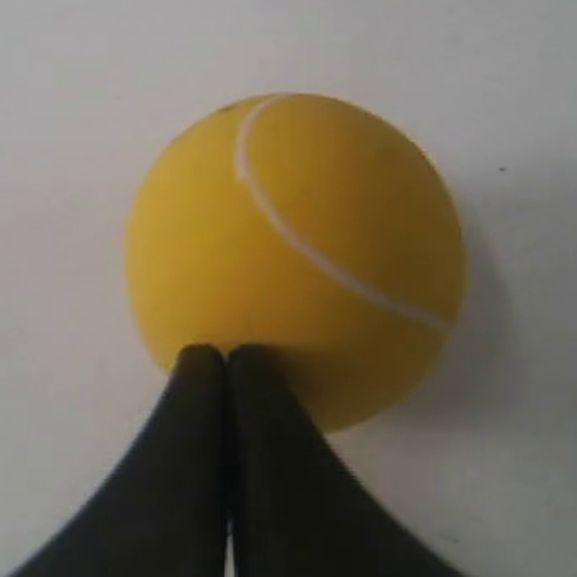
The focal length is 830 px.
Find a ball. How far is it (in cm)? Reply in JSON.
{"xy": [292, 226], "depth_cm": 11.6}
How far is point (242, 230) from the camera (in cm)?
11.8
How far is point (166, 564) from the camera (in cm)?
6.7
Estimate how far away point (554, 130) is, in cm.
19.1
